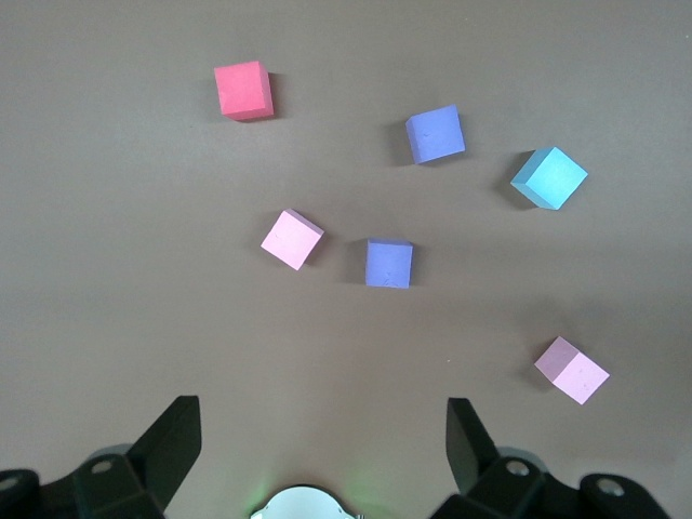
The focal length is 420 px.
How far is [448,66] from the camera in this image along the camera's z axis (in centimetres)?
58.6

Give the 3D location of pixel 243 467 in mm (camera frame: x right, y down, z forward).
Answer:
(-181, 348, 713)

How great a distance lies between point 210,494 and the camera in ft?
2.377

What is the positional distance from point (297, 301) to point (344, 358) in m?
0.119

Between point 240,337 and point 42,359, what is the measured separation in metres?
0.333

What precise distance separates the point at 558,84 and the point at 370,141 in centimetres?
27.7

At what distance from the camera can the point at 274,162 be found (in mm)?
616

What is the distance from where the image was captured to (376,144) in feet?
1.995

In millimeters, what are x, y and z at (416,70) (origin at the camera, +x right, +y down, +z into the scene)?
(95, -273, 588)

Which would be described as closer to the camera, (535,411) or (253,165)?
(253,165)

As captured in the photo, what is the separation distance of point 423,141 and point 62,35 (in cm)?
53.0

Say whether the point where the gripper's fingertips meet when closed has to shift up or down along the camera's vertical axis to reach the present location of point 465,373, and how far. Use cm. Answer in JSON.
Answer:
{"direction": "down", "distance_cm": 11.4}

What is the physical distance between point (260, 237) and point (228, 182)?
93 millimetres

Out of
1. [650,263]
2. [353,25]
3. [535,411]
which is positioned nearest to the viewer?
[353,25]

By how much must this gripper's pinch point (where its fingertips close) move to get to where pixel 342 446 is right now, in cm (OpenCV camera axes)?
(-0.2, 24.3, 53.7)

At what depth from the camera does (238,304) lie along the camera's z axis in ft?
2.158

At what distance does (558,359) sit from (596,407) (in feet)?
0.457

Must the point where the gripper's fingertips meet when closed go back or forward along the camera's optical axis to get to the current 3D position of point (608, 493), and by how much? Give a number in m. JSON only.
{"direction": "back", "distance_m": 0.071}

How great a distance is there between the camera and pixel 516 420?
0.686 m

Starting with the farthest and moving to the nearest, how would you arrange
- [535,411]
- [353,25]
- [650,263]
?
[535,411]
[650,263]
[353,25]

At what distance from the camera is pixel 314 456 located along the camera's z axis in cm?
70.6

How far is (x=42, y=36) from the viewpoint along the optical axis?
58.8 centimetres

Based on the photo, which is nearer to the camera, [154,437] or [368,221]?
[154,437]

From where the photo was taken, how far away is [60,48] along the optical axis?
59.1cm

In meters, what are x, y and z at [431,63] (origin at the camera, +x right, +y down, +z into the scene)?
(0.116, -0.282, 0.586)

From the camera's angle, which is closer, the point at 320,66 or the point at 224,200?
the point at 320,66

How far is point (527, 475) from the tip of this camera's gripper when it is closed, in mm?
83
